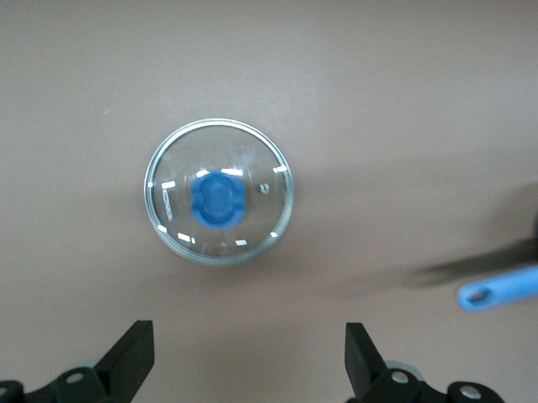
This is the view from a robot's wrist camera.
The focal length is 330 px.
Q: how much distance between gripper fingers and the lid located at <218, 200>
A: 19.3cm
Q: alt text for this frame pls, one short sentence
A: A clear round lid with a blue knob sits on a plain surface in front of two black gripper fingers.
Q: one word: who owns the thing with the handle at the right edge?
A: Unknown
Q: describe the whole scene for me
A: A round clear lid with a blue knob lies on a plain greyish-beige surface. Two black gripper fingers reach in from the bottom edge, and a blue handle with a hole in its end pokes in from the right, casting a dark shadow.
